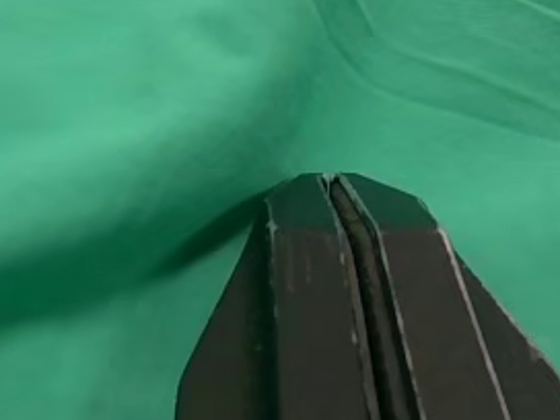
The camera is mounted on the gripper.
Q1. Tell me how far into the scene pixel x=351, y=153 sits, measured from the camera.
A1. 10.1 centimetres

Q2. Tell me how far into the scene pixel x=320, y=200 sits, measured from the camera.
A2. 7.8 centimetres

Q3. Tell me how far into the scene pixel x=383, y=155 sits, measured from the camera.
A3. 10.3 centimetres

